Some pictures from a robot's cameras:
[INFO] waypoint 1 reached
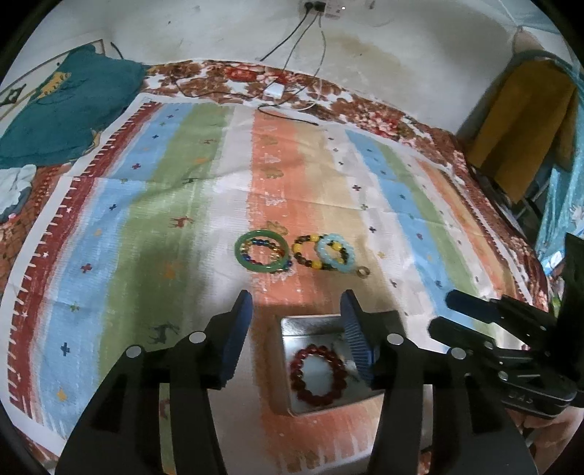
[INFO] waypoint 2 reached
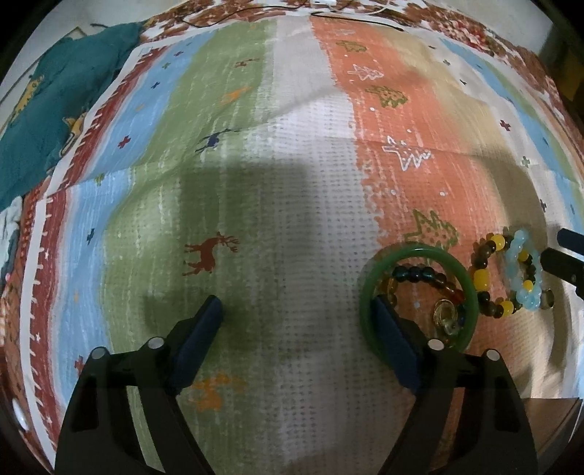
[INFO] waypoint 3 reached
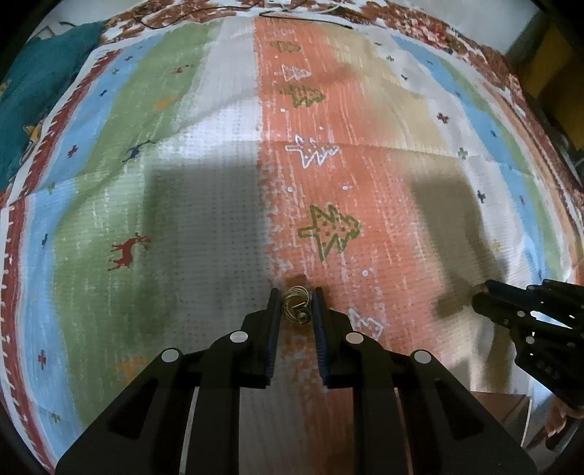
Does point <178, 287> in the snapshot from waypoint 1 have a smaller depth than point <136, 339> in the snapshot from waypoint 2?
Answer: No.
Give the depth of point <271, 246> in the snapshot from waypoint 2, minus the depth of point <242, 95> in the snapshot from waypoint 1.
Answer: -51.9 centimetres.
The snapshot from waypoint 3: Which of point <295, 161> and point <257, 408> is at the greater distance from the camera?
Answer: Point <295, 161>.
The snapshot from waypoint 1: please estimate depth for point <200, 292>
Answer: 24.1 centimetres.
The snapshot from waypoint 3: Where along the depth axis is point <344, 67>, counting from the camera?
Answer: 22.6 centimetres.
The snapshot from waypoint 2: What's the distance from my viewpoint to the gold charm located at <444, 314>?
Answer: 10.8 centimetres.
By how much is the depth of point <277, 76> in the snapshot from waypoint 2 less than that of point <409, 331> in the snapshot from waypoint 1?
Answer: 10.0 centimetres.
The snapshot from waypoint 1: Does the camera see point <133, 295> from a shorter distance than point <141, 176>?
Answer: Yes.
